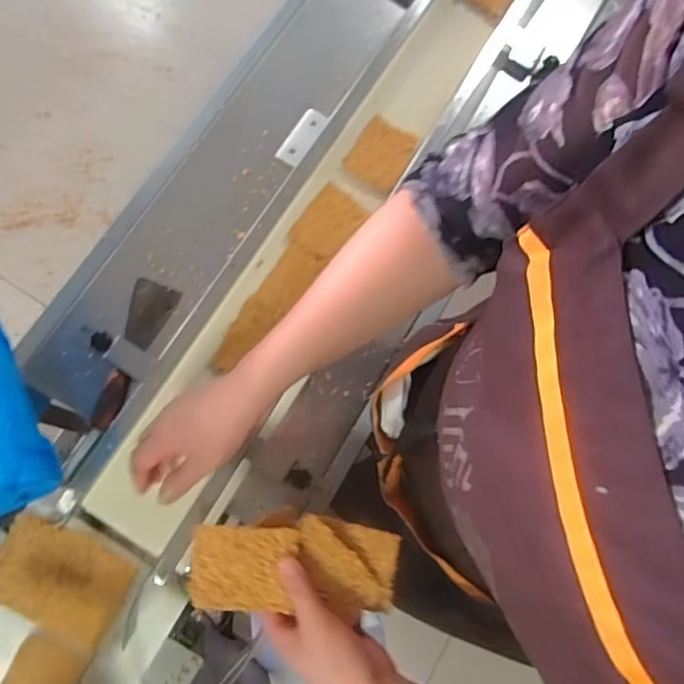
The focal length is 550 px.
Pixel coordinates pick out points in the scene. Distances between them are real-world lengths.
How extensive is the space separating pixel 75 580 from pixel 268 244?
0.425 metres

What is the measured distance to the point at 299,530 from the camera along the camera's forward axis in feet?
1.559

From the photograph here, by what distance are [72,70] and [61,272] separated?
0.570 m

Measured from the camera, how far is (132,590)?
547 millimetres

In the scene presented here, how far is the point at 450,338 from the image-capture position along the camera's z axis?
540mm

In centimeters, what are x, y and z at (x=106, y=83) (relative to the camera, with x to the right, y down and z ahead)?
(-63.9, -69.3, 140.9)

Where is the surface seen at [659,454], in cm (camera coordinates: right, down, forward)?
(11.9, 4.3, 22.9)

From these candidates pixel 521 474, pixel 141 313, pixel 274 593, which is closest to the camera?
pixel 521 474

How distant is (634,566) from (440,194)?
26.3 cm

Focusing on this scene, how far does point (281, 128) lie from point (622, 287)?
549 mm

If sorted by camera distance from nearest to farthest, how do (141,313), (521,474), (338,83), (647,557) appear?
(647,557), (521,474), (141,313), (338,83)

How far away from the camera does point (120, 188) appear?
4.485 ft

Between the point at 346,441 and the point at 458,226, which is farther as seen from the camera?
the point at 346,441

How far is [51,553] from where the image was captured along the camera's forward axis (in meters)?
0.531

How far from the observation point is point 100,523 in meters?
0.563

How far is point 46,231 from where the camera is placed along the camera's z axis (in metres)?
1.283

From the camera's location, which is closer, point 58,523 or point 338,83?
point 58,523

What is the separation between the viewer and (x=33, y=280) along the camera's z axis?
49.12 inches

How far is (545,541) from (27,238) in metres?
1.377

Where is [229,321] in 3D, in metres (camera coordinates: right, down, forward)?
(-0.137, -0.024, 0.632)

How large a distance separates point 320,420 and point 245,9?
1404mm

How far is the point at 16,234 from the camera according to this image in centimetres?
127.5

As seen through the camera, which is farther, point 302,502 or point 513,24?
point 513,24
